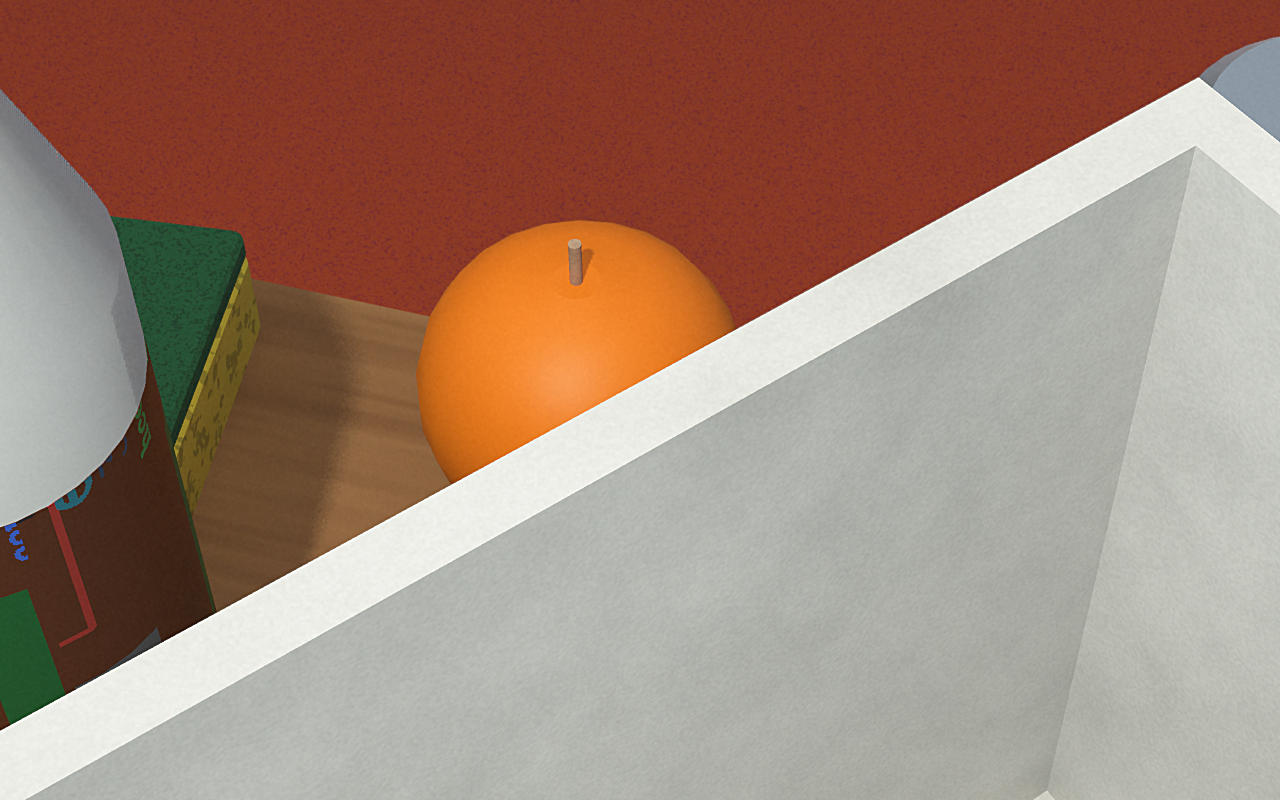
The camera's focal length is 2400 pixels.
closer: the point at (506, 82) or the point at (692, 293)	point at (692, 293)
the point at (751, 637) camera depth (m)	0.333
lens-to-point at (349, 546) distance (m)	0.277
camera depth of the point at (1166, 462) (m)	0.359
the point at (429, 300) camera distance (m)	1.497
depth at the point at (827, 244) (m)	1.523
